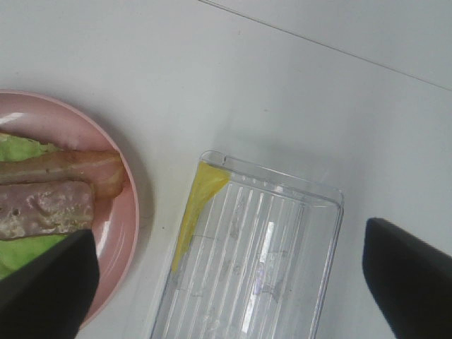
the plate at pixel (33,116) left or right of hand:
left
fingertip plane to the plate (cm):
20.1
